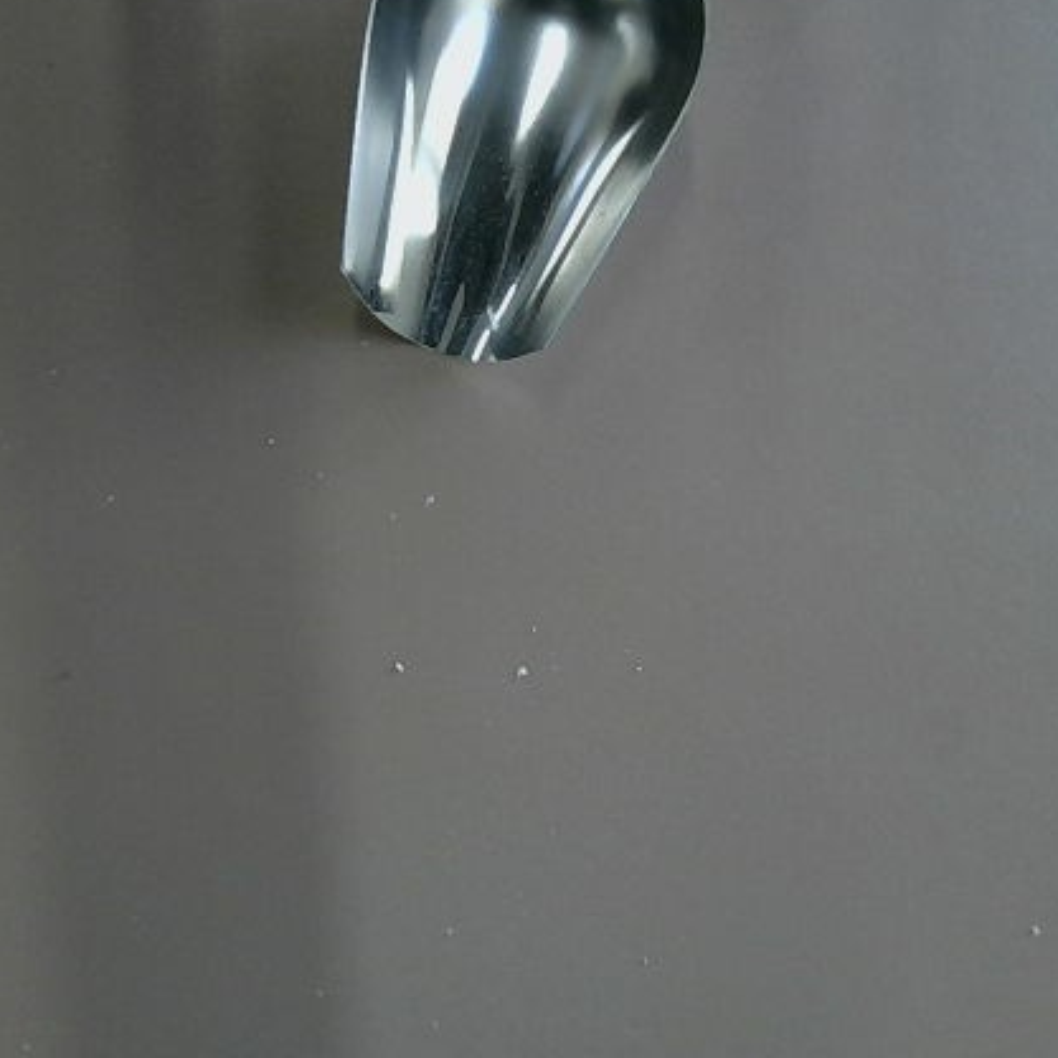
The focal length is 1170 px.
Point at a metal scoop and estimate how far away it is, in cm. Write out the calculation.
Pixel: (539, 11)
Endpoints: (364, 73), (678, 118)
Span in the image = √((678 − 364)² + (118 − 73)²) = 317 px
Physical span ≈ 9.2 cm
Depth = focal length × physical span ÷ span in the image = 1170 × 9.2 ÷ 317 = 34.0 cm
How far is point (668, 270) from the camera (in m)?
0.379
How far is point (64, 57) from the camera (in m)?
0.371
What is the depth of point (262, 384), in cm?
37.5
